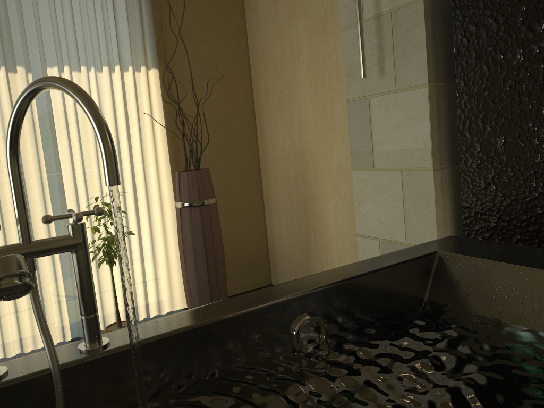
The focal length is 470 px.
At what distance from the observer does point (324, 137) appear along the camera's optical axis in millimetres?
2815

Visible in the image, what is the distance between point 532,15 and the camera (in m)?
1.40

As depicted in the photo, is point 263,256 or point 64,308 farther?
point 263,256

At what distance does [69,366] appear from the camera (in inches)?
31.0

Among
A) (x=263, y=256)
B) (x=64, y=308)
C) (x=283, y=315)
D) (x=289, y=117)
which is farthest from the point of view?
(x=263, y=256)

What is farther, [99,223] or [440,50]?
[99,223]

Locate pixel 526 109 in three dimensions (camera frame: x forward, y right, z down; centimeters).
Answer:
(145, 78, -27)

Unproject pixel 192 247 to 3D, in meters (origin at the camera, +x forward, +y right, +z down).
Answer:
(2.44, -0.41, 0.26)

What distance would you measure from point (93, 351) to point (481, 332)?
2.57ft

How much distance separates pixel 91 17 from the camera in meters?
2.81

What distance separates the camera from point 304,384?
2.82ft

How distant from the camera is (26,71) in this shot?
2644 millimetres

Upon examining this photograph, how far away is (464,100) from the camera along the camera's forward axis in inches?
64.2

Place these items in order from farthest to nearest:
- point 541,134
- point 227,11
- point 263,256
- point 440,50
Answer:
point 263,256
point 227,11
point 440,50
point 541,134

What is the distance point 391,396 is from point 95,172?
8.18 ft

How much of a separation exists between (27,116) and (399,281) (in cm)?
236

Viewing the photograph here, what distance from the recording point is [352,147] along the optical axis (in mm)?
2130

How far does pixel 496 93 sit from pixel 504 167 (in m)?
0.24

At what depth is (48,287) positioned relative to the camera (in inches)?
108

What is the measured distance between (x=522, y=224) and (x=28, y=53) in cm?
261

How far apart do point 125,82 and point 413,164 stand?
6.28ft

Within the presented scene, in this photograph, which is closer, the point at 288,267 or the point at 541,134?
the point at 541,134

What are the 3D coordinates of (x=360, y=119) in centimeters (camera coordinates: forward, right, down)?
(206, 39, -34)
